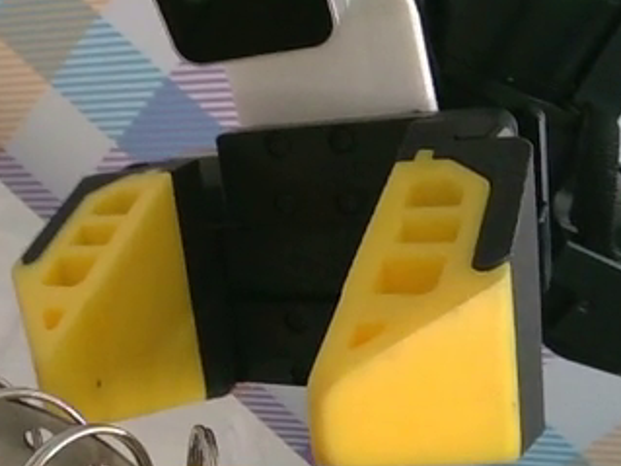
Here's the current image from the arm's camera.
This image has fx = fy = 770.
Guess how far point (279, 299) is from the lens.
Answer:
About 8 in from the camera.
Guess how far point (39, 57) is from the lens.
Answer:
About 28 in from the camera.
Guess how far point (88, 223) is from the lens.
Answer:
About 6 in from the camera.
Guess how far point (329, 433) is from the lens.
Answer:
About 4 in from the camera.
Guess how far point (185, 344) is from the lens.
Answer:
About 7 in from the camera.
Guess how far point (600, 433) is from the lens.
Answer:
About 30 in from the camera.
